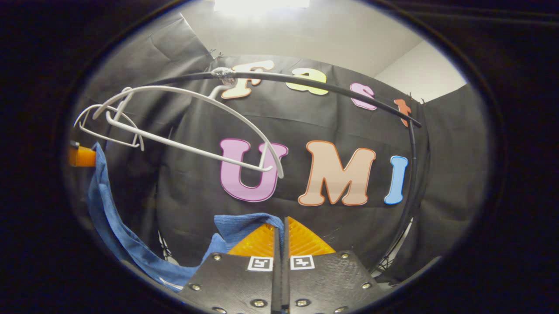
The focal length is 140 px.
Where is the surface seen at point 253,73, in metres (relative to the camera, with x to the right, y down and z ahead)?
(-0.047, -0.176, 0.201)

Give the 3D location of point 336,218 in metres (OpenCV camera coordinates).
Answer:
(0.228, 0.270, 0.498)

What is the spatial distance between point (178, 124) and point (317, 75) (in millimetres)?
830

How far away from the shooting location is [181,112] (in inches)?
21.09

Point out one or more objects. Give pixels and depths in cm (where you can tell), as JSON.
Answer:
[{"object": "garment", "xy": [238, 225]}, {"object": "bare white hanger", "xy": [192, 124]}, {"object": "black rail", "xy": [306, 80], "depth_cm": 21.2}]

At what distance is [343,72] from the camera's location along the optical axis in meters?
0.715

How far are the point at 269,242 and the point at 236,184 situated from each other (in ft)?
1.568

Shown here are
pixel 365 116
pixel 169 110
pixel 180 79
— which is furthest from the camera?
pixel 365 116

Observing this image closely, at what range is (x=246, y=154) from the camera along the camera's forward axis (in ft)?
1.841

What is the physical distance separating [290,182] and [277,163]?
0.251 meters

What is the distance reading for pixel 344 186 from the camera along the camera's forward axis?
1.680ft

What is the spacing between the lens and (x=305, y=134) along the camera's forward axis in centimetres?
55.5

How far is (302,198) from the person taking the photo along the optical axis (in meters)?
0.505

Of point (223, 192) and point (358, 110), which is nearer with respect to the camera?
point (223, 192)

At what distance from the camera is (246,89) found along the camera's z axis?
62.7 centimetres

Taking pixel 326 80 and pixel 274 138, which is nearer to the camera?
pixel 274 138

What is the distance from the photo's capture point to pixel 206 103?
0.607 m

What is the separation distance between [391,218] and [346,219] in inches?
11.85
